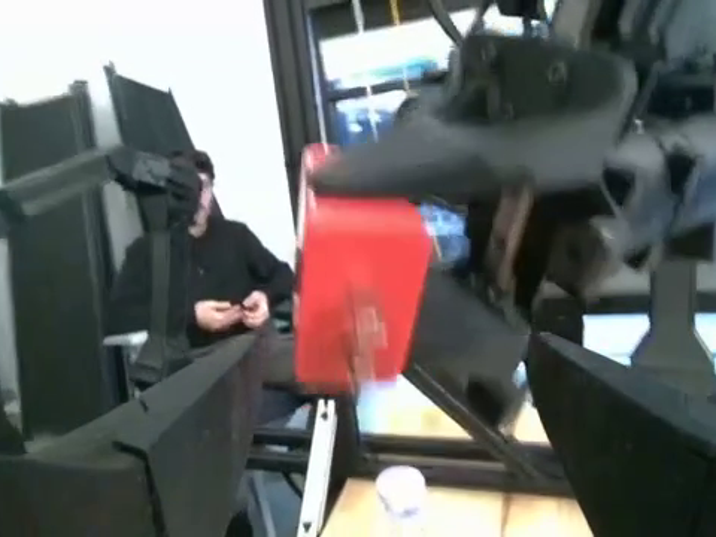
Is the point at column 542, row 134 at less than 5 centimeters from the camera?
no
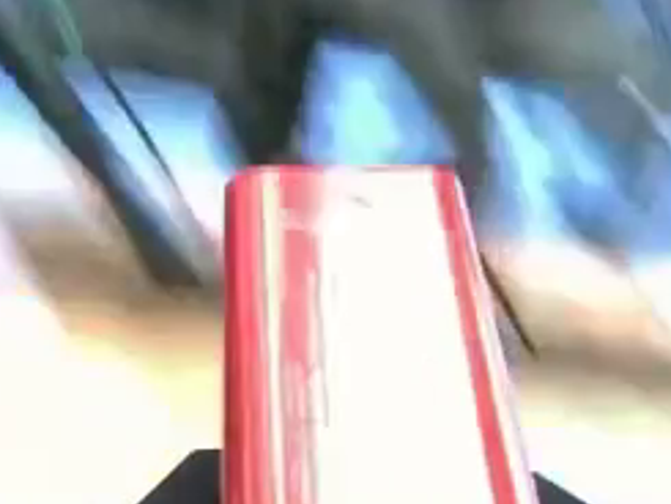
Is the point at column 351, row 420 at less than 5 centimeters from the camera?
no
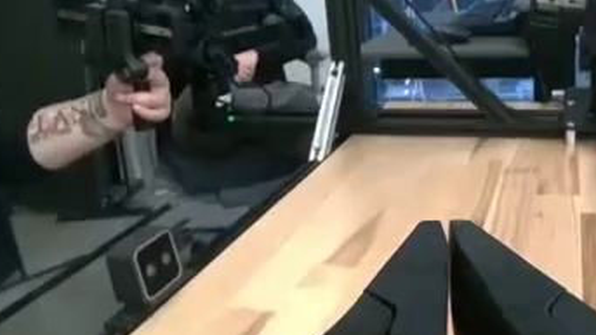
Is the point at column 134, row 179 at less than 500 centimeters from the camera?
yes
